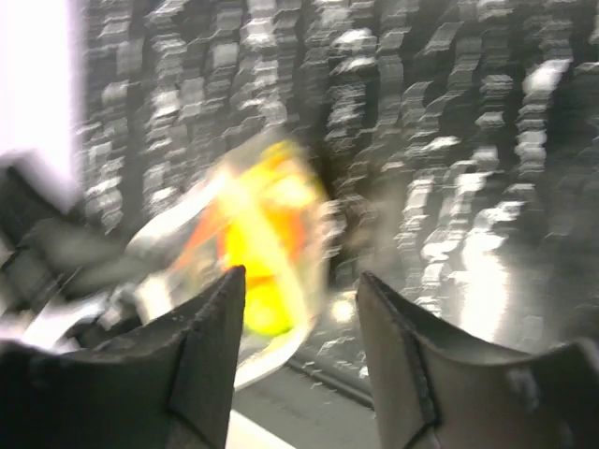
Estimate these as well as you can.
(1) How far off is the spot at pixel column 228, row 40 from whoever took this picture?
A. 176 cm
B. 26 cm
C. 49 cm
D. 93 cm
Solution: C
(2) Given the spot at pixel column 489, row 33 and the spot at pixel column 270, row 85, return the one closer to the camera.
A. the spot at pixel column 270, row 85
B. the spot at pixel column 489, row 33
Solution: B
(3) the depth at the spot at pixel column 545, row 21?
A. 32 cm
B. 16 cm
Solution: A
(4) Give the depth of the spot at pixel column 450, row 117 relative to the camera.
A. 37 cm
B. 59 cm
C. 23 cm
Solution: A
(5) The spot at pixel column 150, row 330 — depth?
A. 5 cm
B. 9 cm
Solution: B
